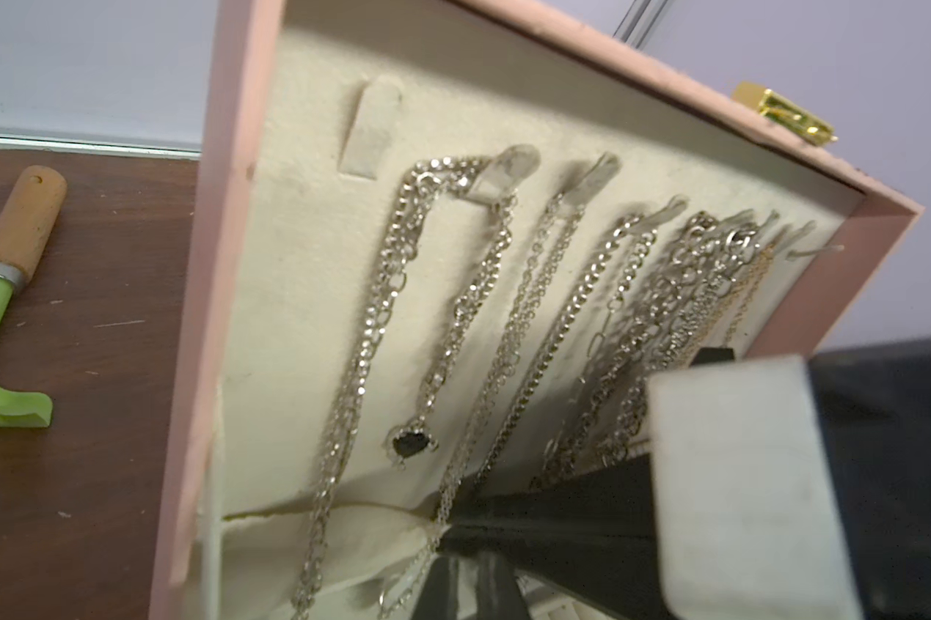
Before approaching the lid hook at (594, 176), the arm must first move 2.9 centimeters to the right and 5.8 centimeters up.
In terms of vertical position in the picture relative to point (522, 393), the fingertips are further down.
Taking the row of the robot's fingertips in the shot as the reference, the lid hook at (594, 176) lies above it.
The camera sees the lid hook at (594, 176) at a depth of 10.6 centimeters.
